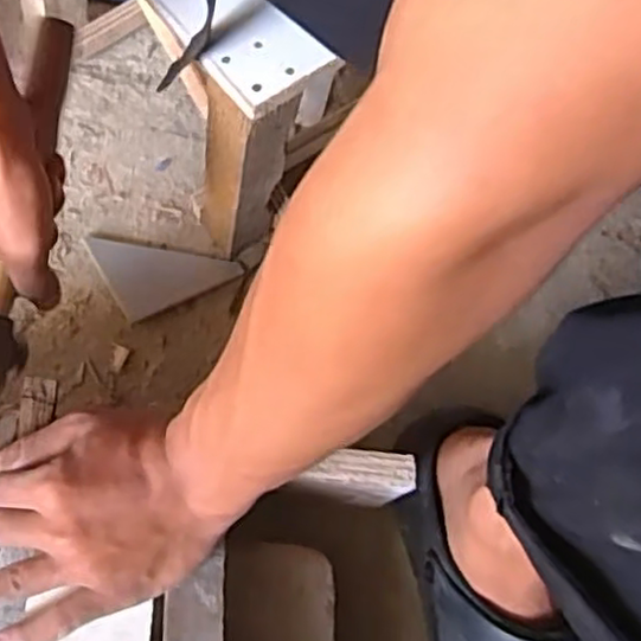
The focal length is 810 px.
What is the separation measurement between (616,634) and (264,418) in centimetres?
18.8

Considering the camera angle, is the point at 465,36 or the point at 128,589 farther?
the point at 128,589

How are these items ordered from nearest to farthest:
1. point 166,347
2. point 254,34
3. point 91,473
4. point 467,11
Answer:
point 467,11 → point 91,473 → point 254,34 → point 166,347

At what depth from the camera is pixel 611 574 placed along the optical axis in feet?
1.304

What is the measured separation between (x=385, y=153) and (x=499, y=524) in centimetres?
30.5

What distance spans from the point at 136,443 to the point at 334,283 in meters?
0.218

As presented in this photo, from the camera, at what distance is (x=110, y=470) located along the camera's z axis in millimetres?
393

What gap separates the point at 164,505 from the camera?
39.6 centimetres

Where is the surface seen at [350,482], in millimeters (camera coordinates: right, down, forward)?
(13, 93, 489)

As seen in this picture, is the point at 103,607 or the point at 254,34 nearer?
the point at 103,607

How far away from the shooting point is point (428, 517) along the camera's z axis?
1.747 feet

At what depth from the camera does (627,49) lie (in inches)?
6.68

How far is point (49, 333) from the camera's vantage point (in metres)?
0.587

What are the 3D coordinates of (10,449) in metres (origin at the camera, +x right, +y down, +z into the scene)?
(-0.166, 0.069, 0.415)

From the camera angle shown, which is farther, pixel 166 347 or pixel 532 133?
pixel 166 347

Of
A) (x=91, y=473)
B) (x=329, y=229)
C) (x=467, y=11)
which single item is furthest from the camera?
(x=91, y=473)

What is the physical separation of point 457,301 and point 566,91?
0.214 ft

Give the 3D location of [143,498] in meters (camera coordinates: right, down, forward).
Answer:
(-0.087, 0.087, 0.393)

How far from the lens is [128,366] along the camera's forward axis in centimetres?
59.0

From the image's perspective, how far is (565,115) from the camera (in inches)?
7.10

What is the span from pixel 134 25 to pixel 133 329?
287 mm

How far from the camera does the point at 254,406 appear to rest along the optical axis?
11.85 inches
